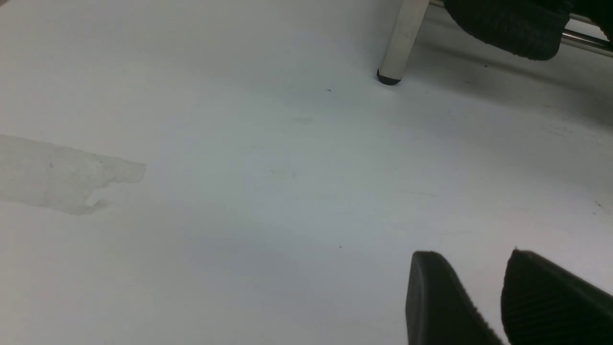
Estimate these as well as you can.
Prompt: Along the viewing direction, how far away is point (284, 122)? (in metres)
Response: Depth: 0.320 m.

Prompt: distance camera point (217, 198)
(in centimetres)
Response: I'd say 26.0 cm.

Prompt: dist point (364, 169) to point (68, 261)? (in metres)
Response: Best guess: 0.186 m.

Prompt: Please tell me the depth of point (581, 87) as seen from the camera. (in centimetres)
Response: Looks like 45.1 cm.

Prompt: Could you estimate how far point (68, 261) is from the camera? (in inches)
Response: About 8.5 in from the camera.

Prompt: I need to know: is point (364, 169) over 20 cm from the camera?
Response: Yes.

